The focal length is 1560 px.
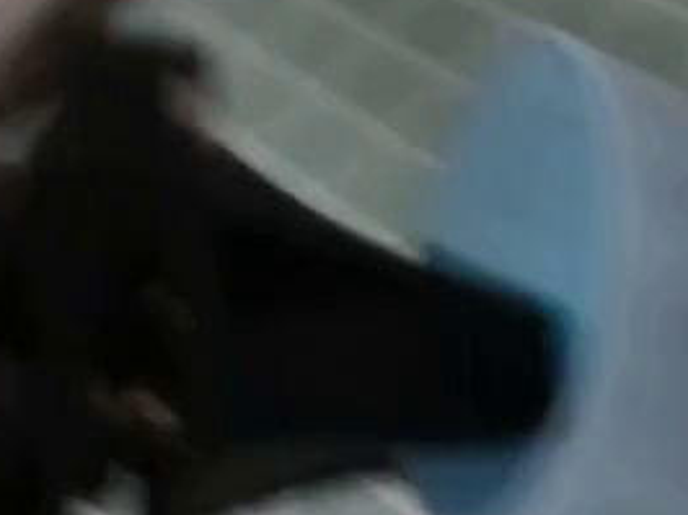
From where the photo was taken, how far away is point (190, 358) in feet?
0.78

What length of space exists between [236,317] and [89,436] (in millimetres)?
29

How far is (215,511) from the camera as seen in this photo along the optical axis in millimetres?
261

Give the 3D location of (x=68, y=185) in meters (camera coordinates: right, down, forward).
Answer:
(-0.040, -0.011, 0.233)

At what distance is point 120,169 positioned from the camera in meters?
0.23

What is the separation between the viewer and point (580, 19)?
65.8 centimetres

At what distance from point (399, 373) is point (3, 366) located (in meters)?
0.06

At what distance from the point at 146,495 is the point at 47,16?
555mm

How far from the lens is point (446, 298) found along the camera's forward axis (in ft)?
0.86

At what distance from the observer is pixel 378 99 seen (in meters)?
0.68

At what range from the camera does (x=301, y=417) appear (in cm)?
24.5

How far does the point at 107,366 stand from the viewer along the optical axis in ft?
0.78

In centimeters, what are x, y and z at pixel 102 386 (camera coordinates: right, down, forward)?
(-3.6, 1.9, 23.5)

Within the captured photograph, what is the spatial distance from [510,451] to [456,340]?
25 millimetres

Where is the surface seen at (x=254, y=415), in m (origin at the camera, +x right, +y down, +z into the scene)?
(-0.014, 0.024, 0.241)

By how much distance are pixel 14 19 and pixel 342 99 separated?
182 mm

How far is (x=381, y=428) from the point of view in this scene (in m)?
0.25
